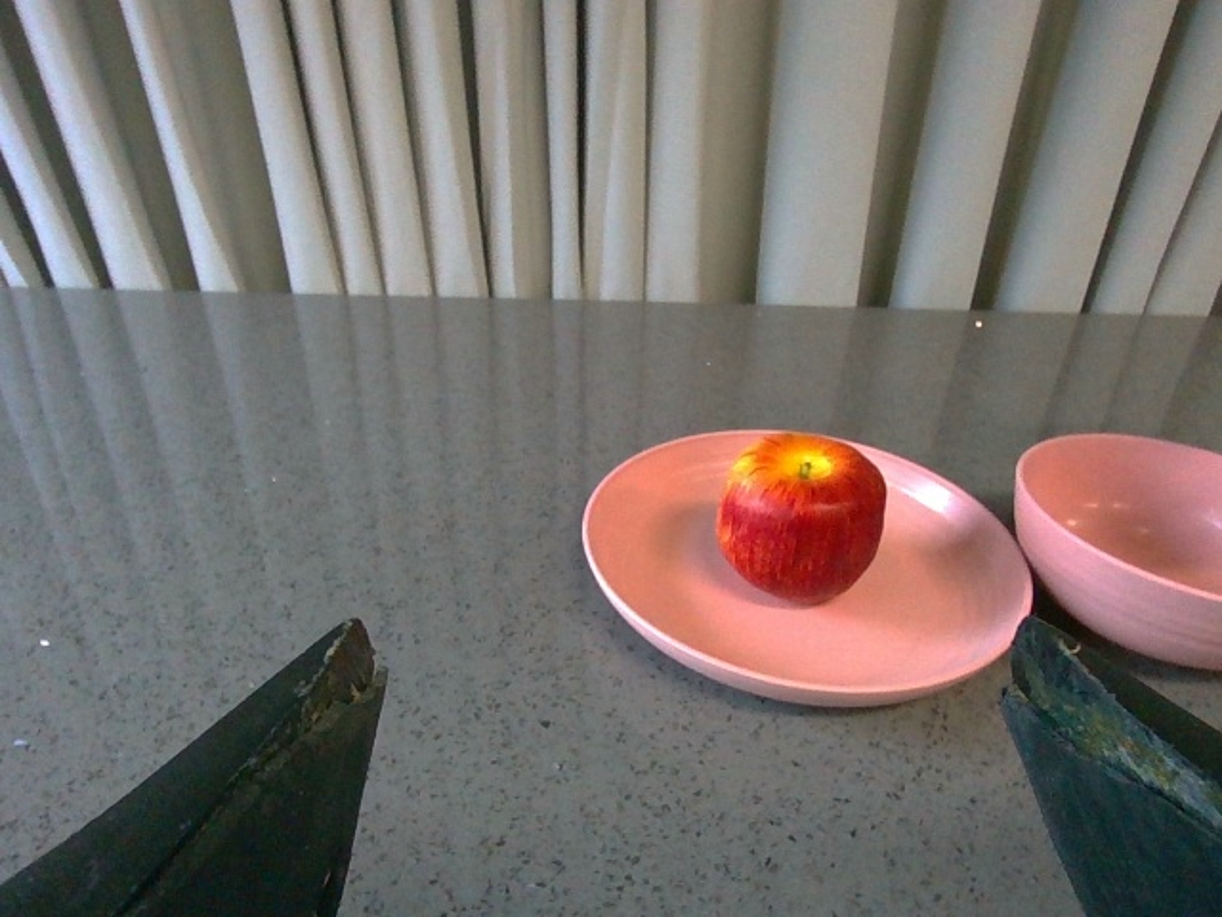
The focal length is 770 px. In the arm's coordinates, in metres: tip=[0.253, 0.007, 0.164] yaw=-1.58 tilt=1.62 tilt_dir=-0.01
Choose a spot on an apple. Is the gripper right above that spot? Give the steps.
Apple: pixel (802, 518)
Going straight down, the gripper lands: below the image
Gap right in the image ≈ 0.070 m
Gap up in the image ≈ 0.178 m
Image right, in the arm's axes = (cos(yaw), sin(yaw)) = (cos(-1.58), sin(-1.58)) = (-0.009, -1.000)
Image up, in the arm's axes = (-sin(yaw), cos(yaw)) = (1.000, -0.009)
Move = gap right × image right + gap up × image up = 0.070 × (-0.009, -1.000) + 0.178 × (1.000, -0.009) = (0.177, -0.072) m
New position = tip + move = (0.253, 0.007) + (0.177, -0.072) = (0.430, -0.065) m
Length of the move = √(0.177² + (-0.072)²) = 0.191 m
Lined up (within 0.02 m)? 0.191 ≥ 0.02, so no
